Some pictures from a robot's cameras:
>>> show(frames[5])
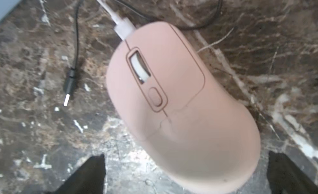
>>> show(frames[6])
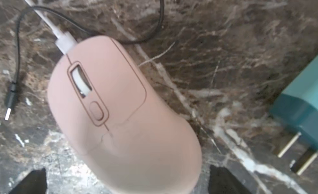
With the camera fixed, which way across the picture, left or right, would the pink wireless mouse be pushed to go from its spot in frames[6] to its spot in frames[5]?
right
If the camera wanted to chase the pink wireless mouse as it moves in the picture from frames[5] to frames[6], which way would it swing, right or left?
left
